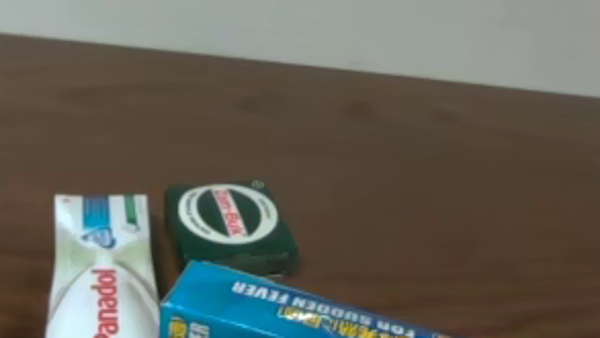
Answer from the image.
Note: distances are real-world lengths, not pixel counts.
distance from point <437, 33> to point <543, 238>: 244mm
distance from point <304, 193> to point <5, 146>: 207mm
distance from point <117, 203> to point <441, 265>: 190mm
